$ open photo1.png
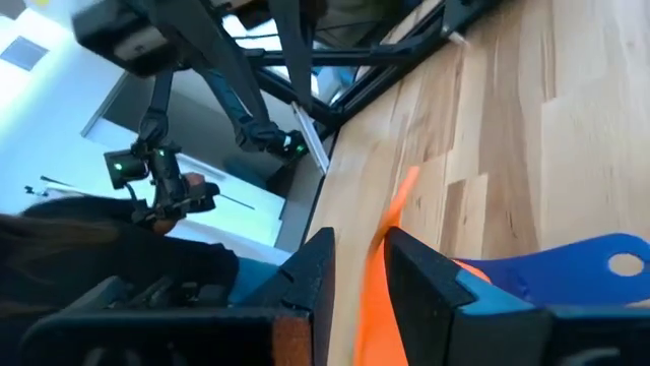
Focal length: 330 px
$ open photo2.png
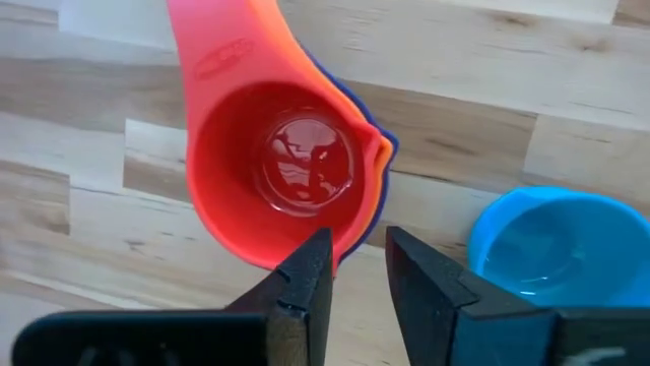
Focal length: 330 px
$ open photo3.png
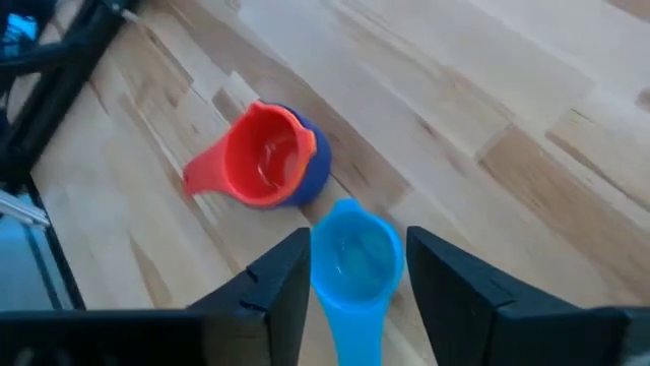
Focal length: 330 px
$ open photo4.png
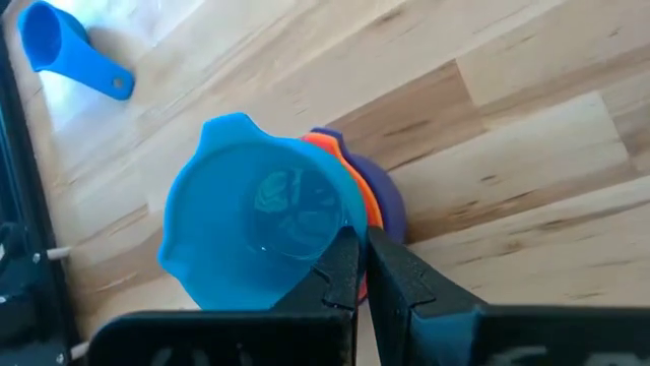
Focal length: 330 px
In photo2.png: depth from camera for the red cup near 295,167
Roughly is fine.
18 centimeters.
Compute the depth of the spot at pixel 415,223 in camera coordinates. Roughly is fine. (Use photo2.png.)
18 centimeters.
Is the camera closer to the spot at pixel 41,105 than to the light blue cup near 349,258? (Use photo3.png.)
No.
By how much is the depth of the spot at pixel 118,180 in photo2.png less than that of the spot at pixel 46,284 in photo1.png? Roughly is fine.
43 centimeters.
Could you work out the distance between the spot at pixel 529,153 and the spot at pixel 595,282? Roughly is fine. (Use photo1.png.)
10 centimeters.
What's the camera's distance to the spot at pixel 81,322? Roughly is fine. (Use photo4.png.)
36 centimeters.
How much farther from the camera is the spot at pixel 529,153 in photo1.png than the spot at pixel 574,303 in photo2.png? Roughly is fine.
9 centimeters.
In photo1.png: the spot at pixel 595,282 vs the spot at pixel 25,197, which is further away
The spot at pixel 25,197.
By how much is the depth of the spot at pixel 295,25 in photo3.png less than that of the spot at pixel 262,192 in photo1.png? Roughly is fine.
330 centimeters.
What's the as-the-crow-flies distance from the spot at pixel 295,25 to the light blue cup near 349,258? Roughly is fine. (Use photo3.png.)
23 centimeters.
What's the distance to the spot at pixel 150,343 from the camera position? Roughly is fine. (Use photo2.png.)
3 centimeters.
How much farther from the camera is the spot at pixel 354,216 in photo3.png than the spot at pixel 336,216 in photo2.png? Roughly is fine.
8 centimeters.
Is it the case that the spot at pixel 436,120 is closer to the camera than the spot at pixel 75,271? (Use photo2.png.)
Yes.
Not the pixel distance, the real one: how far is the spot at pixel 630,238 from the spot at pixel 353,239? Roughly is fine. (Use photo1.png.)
29 centimeters.
